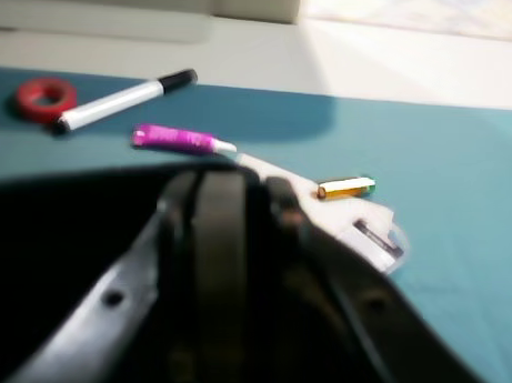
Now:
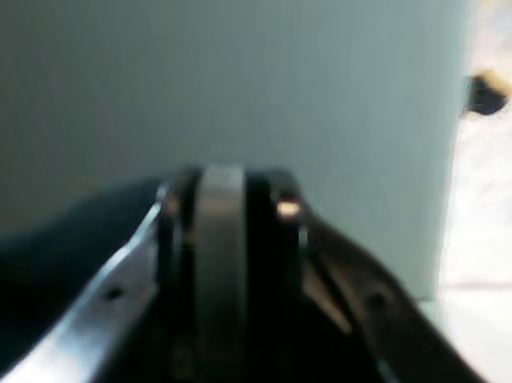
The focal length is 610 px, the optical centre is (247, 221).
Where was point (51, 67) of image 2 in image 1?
out of view
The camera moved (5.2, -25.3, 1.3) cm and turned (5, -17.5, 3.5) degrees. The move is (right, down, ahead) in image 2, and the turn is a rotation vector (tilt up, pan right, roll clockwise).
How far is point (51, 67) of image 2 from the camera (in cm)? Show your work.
In image 1: out of view, so can't triangulate
Depth by eye ≈ 40.0 cm
